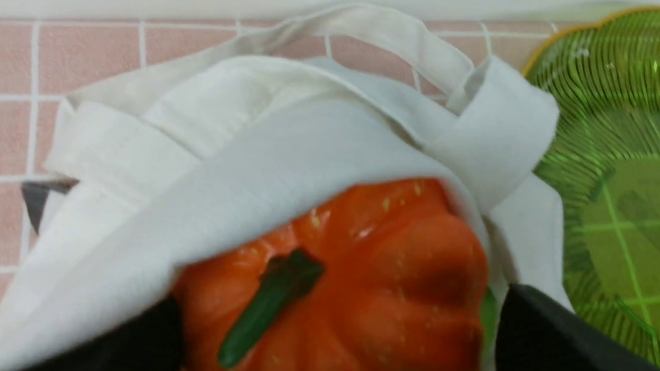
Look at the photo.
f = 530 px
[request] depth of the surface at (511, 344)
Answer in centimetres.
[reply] 11.2 centimetres.
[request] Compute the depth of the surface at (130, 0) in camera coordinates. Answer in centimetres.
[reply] 25.1 centimetres.
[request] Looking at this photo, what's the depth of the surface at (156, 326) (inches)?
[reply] 4.1 inches.
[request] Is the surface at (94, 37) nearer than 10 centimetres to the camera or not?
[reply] No.
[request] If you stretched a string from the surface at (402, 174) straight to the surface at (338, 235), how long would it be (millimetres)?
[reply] 20 millimetres.
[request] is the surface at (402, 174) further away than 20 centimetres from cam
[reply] No.
